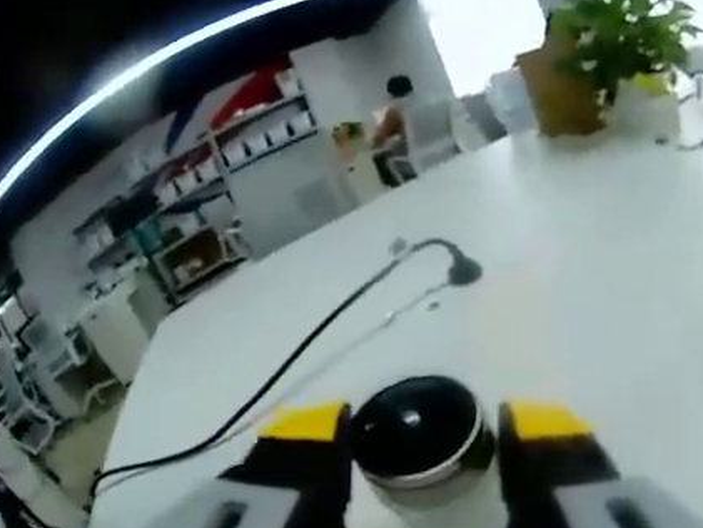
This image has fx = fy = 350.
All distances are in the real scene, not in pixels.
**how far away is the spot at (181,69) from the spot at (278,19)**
roughly 1.48 metres

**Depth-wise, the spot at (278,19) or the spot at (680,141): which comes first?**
the spot at (680,141)

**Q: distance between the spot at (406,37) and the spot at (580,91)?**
roughly 4.25 metres

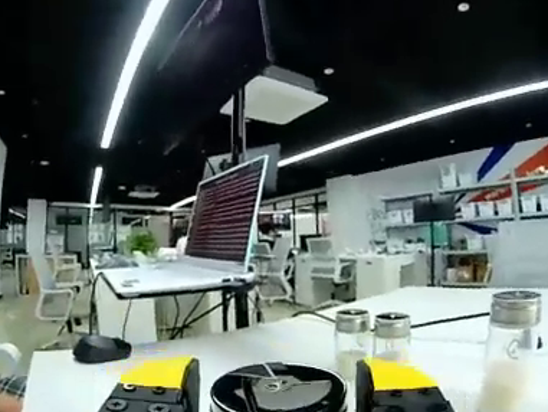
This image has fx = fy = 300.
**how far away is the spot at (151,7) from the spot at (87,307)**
roughly 2.45 metres

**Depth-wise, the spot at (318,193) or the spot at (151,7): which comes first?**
the spot at (151,7)

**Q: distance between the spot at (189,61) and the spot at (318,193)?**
roughly 5.23 metres

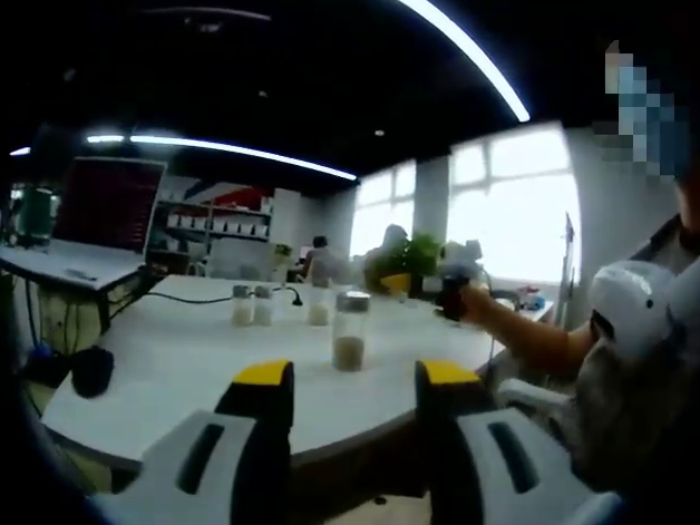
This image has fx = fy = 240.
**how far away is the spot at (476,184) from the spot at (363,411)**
roughly 3.01 metres

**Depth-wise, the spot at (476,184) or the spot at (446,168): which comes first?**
the spot at (476,184)

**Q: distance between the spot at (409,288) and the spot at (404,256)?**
roughly 0.88 metres

